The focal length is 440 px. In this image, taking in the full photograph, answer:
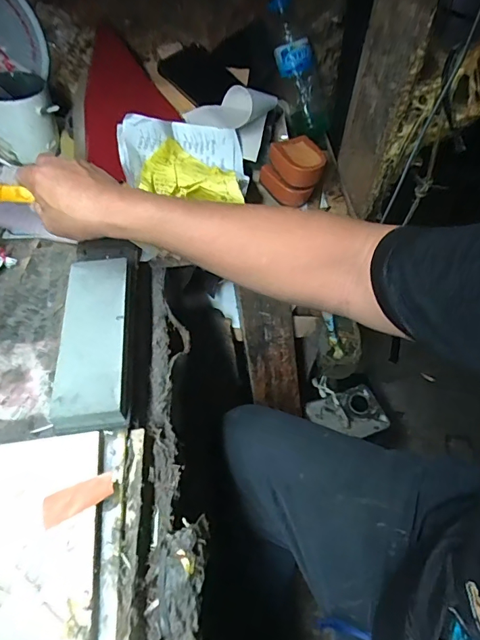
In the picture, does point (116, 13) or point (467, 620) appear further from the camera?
point (116, 13)

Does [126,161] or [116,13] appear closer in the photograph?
[126,161]

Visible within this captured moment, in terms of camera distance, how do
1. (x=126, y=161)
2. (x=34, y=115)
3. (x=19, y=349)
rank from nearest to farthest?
(x=19, y=349)
(x=126, y=161)
(x=34, y=115)

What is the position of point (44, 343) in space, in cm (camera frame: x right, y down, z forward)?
(-19.8, 2.4, 45.4)

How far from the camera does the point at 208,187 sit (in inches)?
20.05

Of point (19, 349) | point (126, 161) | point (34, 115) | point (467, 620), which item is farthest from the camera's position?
point (34, 115)

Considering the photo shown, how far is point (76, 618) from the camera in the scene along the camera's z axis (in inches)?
12.16

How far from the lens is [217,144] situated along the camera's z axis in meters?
0.548

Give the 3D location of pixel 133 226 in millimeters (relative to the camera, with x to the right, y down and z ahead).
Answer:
(-97, -85, 401)

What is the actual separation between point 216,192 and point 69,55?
0.332 metres

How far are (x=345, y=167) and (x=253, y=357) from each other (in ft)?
1.130

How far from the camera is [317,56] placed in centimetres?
63.6

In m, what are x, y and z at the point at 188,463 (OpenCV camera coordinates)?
(-0.078, 0.219, 0.688)

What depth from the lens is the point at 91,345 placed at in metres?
0.416

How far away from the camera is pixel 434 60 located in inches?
17.66

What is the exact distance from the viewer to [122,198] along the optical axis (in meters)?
0.402

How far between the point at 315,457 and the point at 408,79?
43.0 cm

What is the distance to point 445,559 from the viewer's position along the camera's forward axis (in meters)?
0.337

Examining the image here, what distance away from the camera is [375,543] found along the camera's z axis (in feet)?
1.588

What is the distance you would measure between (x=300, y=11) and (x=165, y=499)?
65.3 cm

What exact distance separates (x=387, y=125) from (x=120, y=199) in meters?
0.284

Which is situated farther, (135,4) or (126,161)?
(135,4)

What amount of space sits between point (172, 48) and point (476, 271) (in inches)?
21.50
